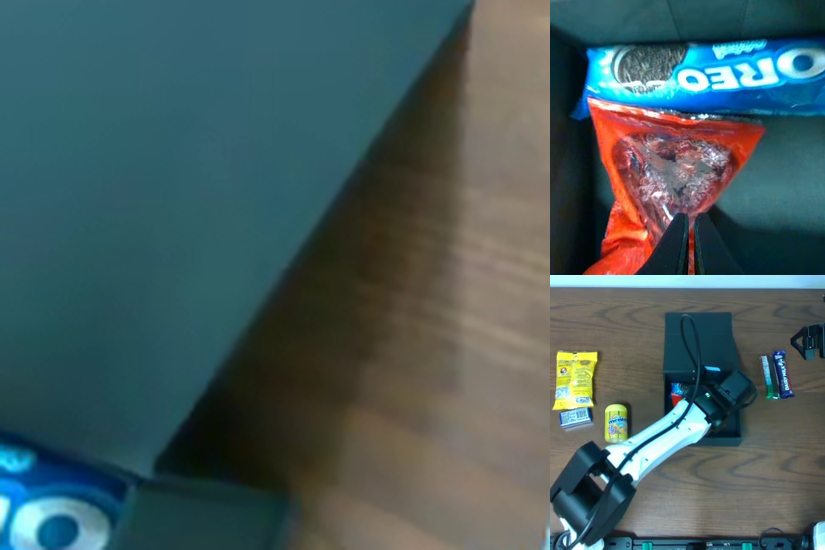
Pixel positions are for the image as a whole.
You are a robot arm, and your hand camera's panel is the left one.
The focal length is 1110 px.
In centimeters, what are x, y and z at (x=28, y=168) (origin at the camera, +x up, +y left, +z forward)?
(3.1, 6.8, 35.3)

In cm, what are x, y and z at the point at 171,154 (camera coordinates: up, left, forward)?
(3.5, 2.8, 34.3)

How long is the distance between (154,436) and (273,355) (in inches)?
3.34

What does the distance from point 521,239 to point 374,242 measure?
0.048 meters

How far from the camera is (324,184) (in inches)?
12.63

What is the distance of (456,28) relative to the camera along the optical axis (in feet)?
1.165

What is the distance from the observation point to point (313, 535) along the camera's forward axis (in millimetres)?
340

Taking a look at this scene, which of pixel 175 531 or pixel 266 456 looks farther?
pixel 266 456

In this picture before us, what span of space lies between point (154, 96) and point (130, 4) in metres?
0.048

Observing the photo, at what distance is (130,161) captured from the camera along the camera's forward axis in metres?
0.345

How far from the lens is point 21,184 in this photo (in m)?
0.348

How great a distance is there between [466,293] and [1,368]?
0.130m

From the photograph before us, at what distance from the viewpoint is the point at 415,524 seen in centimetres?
32.6

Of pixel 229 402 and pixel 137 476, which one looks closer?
pixel 137 476

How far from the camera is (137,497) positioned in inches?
10.95

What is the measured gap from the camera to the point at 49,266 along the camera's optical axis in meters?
0.325

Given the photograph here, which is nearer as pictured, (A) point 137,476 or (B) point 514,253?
(A) point 137,476
